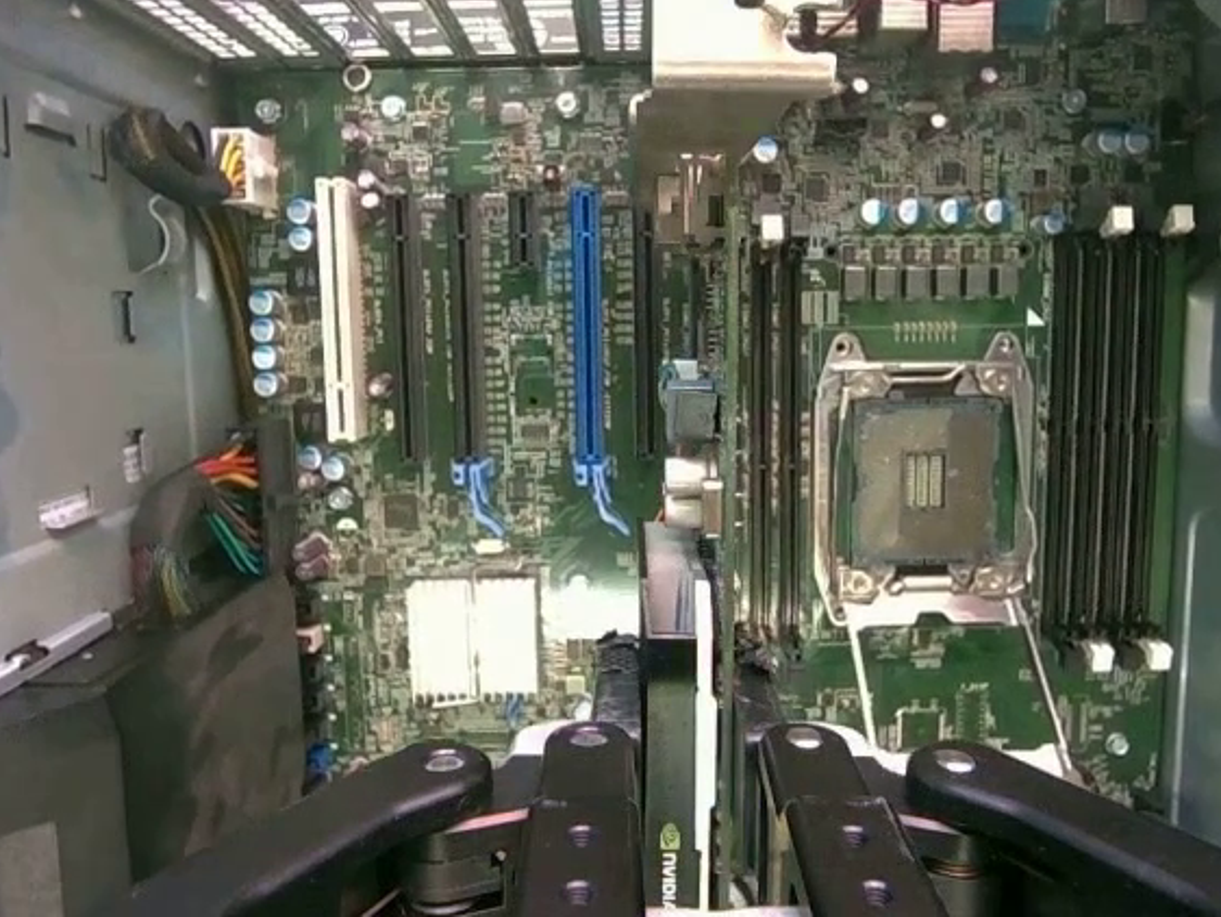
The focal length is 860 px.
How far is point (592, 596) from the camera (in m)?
0.302
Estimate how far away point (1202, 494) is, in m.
0.290
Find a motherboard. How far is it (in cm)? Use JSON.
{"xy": [513, 320], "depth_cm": 29.2}
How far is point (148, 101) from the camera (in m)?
0.245
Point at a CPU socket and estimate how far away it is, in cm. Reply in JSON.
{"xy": [924, 444], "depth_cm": 29.5}
